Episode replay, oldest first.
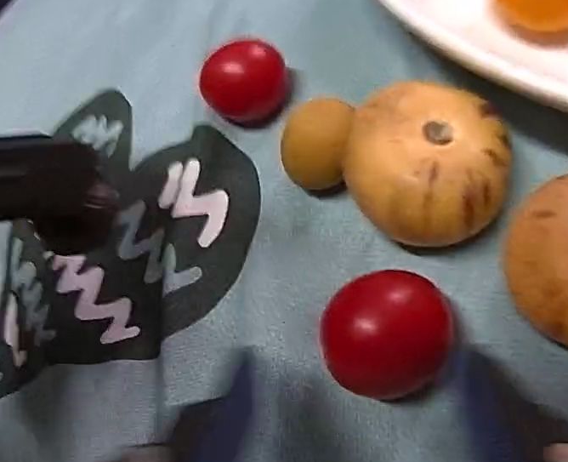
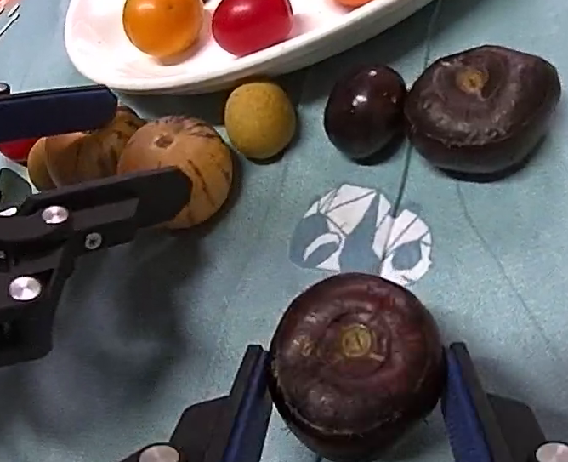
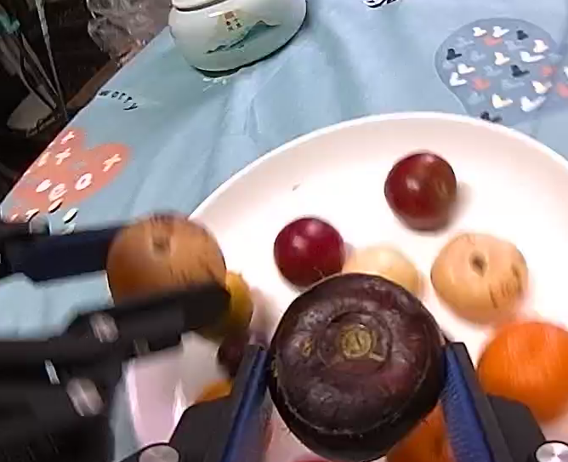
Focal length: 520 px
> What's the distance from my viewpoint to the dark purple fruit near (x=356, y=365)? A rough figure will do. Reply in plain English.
It's roughly 11 centimeters from the lens.
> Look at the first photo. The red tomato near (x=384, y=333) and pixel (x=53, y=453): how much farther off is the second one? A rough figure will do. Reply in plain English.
5 centimeters.
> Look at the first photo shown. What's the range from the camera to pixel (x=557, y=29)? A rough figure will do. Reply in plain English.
I'd say 14 centimeters.
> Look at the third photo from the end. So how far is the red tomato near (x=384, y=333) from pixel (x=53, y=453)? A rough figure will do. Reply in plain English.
About 13 centimeters, straight-line.
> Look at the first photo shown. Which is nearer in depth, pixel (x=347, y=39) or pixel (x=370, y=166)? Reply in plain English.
Pixel (x=370, y=166) sits closer.
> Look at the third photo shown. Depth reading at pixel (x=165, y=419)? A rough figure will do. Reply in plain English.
The camera is 25 centimeters from pixel (x=165, y=419).
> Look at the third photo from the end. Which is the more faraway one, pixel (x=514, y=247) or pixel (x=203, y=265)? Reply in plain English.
That would be pixel (x=203, y=265).
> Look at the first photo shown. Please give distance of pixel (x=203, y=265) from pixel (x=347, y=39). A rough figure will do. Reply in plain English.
Around 10 centimeters.
